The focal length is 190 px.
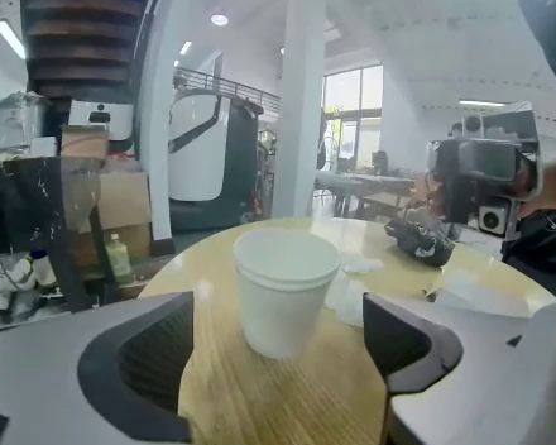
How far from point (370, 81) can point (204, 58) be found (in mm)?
5506

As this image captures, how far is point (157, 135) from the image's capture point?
2.676 ft

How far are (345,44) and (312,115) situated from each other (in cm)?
599.4

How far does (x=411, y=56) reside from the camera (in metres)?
2.027

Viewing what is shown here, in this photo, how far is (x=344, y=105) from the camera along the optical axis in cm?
552.5

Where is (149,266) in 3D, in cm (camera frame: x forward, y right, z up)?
(89.6, -66.7, -23.9)

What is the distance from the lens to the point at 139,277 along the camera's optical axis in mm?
800

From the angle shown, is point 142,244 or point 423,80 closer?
point 142,244

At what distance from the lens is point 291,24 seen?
1.001 m

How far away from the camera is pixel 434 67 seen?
6.931ft

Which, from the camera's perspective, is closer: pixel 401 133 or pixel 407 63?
pixel 407 63

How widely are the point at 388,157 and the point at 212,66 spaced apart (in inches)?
249.61

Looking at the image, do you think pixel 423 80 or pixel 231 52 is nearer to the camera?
pixel 423 80

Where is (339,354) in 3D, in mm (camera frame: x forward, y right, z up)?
(131, 46, -103)

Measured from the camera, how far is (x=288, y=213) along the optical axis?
1.375 m

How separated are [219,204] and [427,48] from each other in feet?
11.967

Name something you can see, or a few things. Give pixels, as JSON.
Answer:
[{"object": "white paper cup", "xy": [284, 288]}]

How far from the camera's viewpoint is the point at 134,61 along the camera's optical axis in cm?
136.3
